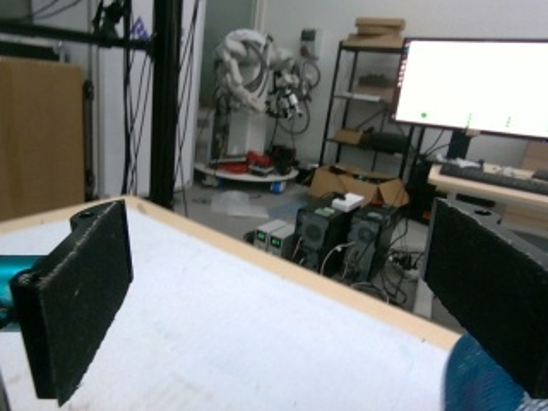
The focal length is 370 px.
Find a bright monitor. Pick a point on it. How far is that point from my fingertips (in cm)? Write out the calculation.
Where the fingertips would meet: at (267, 226), depth ≈ 11.2 cm
Bright monitor: at (488, 86), depth ≈ 148.8 cm
Ahead = object depth − fingertip depth = 148.8 − 11.2 = 137.6 cm
Right of the fingertips ≈ 100.1 cm
Down from the fingertips ≈ -48.3 cm
Distance = √(ahead² + right² + down²) = √(137.6² + 100.1² + (-48.3)²) = 176.9 cm
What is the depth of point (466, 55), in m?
1.50
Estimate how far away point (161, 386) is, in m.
0.35
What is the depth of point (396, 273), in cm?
200.1
